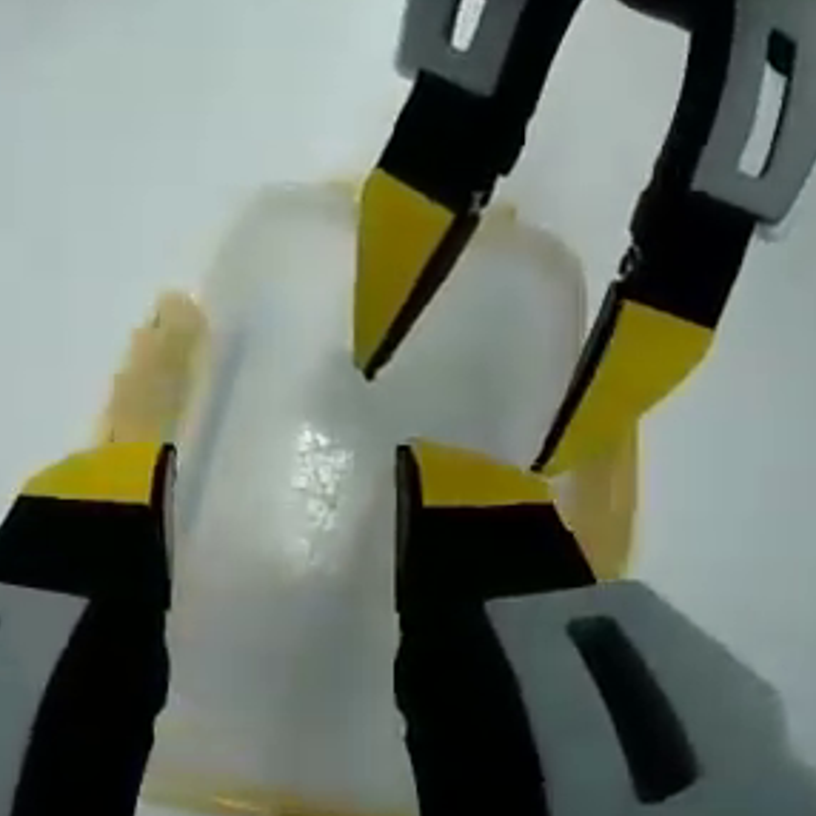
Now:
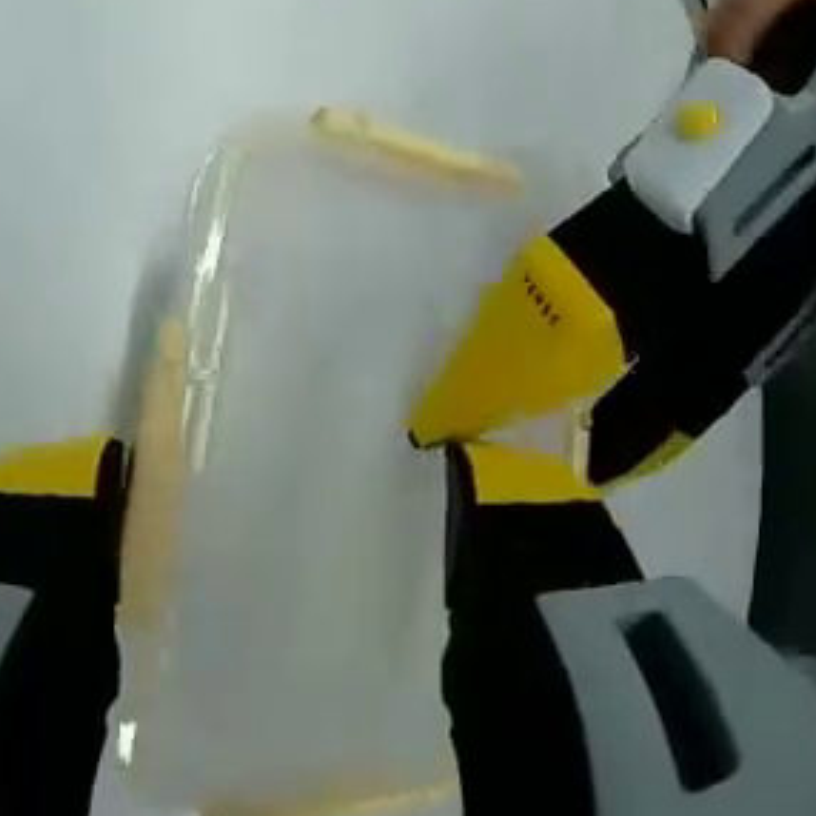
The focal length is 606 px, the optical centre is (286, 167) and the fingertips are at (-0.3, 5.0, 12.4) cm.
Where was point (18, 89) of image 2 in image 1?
[119, 188]
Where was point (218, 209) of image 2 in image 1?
[239, 256]
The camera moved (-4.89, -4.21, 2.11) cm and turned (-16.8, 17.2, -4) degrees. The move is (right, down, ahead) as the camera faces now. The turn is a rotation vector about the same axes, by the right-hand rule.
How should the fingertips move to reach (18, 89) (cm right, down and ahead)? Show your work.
Same point in image 1: (119, 188)
Lens distortion: too large to triangulate
Depth by eye ≈ 20.0 cm
Right of the camera ≈ -9.5 cm
Down from the camera ≈ -2.8 cm
Offset = (right, down, depth) − fingertips = (-9.5, -2.8, 20.0) − (-0.3, 5.0, 12.4) = (-9.2, -7.8, 7.6) cm
Between the fingers? no
